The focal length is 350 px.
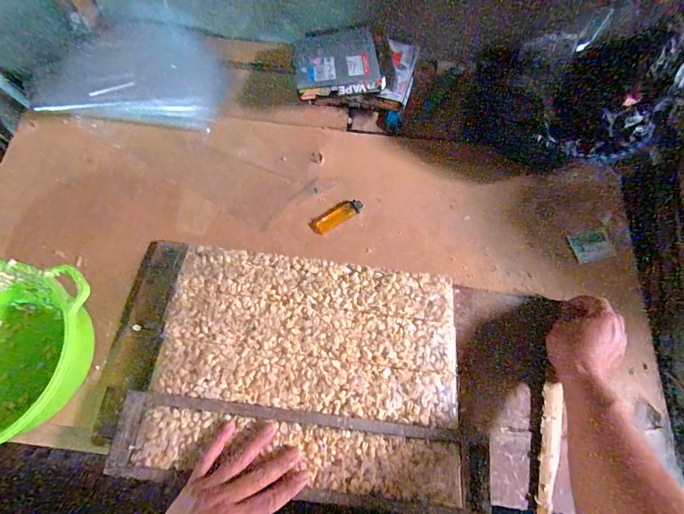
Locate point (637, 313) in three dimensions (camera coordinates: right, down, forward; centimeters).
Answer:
(42.5, 8.1, 50.5)

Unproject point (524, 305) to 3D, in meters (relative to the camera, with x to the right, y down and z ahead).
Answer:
(0.259, 0.068, 0.499)

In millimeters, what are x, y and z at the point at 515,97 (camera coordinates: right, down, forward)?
(302, -276, 611)

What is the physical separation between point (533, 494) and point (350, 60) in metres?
0.66

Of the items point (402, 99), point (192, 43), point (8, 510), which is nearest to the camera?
point (8, 510)

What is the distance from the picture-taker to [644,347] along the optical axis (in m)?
0.49

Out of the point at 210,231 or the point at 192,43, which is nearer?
the point at 210,231

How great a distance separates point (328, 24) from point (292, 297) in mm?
508

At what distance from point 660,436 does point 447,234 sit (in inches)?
14.79

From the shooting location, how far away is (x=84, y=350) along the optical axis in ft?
1.39

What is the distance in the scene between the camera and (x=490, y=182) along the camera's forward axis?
1.914ft

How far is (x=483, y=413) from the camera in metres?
0.45

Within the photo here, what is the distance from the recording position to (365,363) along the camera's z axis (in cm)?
43.6

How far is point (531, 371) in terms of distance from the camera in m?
0.46

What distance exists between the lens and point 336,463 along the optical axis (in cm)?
39.3

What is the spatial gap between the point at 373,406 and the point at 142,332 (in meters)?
0.32

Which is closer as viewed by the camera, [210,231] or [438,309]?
[438,309]

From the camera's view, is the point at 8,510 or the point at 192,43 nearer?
the point at 8,510

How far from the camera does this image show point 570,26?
57.3 centimetres

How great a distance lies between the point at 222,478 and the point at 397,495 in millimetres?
188

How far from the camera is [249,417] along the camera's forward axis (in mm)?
408

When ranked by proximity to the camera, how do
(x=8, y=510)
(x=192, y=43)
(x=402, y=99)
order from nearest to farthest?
(x=8, y=510) < (x=402, y=99) < (x=192, y=43)

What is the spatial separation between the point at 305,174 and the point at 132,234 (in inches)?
11.24
